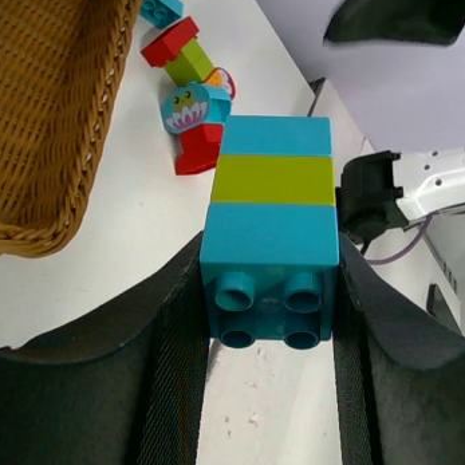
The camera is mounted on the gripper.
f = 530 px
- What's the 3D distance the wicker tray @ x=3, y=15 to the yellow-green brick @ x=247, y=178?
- Roughly 34.7 cm.
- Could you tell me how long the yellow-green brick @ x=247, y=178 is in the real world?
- It comes to about 3.1 cm.
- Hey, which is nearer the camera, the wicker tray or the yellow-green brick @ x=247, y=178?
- The yellow-green brick sits closer.
